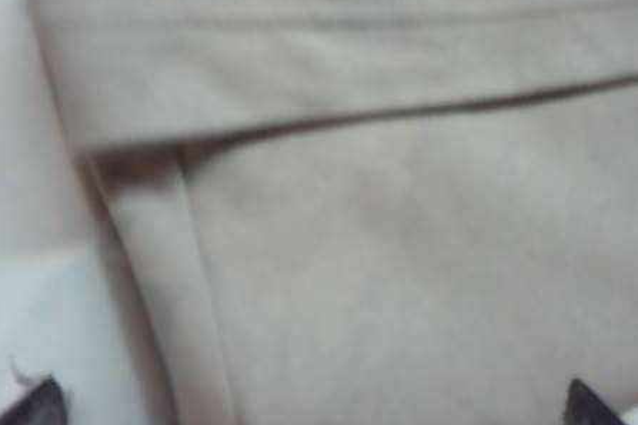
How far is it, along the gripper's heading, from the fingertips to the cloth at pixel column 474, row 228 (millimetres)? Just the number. 63
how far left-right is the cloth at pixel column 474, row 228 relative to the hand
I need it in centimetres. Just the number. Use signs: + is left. -3.4
